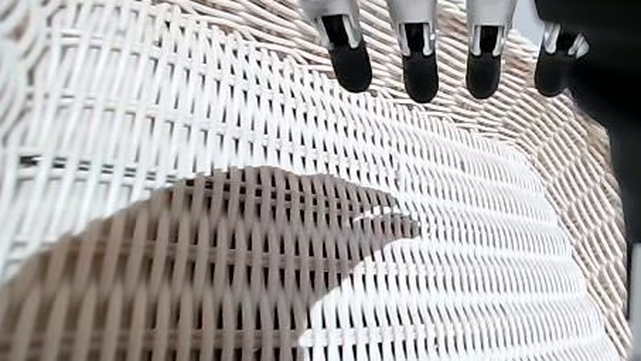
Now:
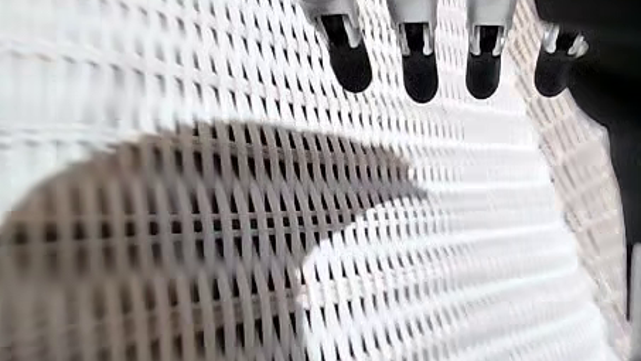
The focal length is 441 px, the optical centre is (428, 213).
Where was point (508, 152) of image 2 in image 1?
[577, 352]
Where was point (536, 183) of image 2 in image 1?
out of view
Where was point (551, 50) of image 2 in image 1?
on the gripper
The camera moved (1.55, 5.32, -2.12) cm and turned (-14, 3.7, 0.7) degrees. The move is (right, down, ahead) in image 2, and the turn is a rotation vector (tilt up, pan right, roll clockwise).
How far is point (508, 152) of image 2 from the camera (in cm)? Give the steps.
Same point in image 1: (577, 352)
Lens distortion: small
With the camera's turn undone = (577, 352) rotated by (14, -3.7, -0.7) degrees = (541, 237)
Shift in y = 237 - 152 = 85 px
Pixels from centre = 237 - 213 = 24 px
Depth = (focal length · move down - pixels from centre · move ahead) / shift = (441 · 5.32 - 24 · (-2.12)) / 85 = (2346.12 - (-50.88)) / 85 = 2397 / 85 = 28.2 cm
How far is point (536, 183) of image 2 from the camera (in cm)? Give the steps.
Same point in image 1: out of view, so can't triangulate
Depth ≈ 29.2 cm
